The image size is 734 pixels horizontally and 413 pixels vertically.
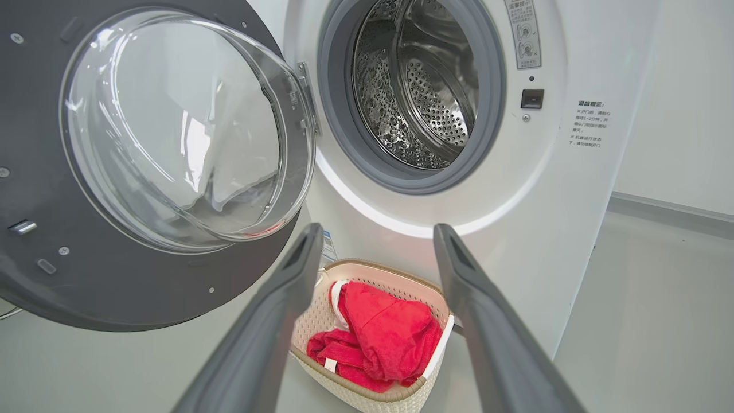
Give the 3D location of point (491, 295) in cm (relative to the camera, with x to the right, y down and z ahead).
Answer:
(3.4, 1.8, 7.7)

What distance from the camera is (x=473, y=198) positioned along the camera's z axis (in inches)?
16.60

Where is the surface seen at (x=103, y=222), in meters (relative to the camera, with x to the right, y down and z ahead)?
(-0.255, -0.005, 0.263)

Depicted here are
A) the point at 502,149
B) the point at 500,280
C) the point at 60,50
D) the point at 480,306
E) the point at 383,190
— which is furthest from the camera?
the point at 383,190

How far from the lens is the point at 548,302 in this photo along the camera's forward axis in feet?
1.335

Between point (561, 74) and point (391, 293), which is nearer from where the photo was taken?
point (561, 74)

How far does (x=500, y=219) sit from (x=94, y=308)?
479 mm

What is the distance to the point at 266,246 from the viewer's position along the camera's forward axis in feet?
1.478

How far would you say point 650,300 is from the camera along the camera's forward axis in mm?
573

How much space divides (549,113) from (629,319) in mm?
518

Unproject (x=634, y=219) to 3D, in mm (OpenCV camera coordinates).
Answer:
(786, -25, 795)

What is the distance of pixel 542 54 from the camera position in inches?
11.18

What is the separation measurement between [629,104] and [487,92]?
140 mm

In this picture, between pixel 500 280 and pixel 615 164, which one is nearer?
pixel 615 164

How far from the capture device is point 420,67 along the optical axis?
0.691 meters

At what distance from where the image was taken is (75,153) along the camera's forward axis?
0.237m

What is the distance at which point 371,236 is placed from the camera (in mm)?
601

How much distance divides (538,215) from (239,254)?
1.349ft

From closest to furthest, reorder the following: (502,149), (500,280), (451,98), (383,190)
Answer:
(502,149) → (500,280) → (383,190) → (451,98)

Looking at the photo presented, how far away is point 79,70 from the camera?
0.229 metres

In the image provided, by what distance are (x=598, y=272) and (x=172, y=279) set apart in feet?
2.817

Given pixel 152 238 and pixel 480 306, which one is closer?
pixel 480 306

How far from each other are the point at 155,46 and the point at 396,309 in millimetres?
495
